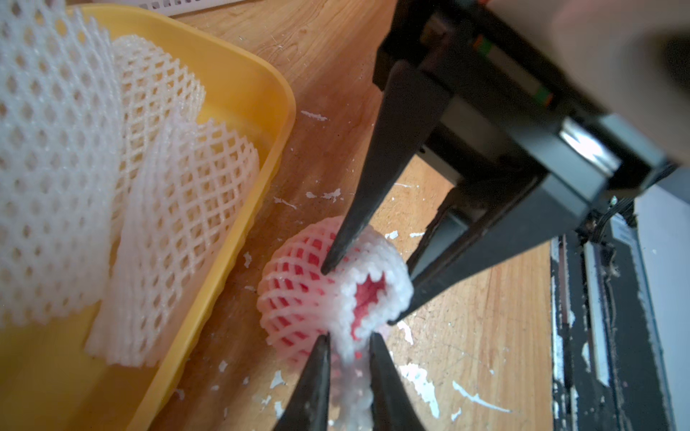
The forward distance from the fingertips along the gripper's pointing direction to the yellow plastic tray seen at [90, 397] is 1.0 cm.
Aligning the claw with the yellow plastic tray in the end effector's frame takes 13.9 cm left and 5.5 cm down.
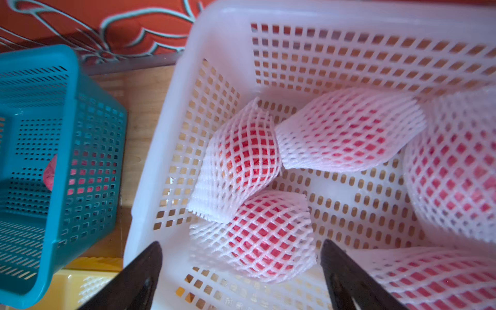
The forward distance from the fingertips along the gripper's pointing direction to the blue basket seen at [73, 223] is 8.3 cm.
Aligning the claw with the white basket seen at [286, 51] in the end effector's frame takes 4.4 cm right and 9.4 cm up.
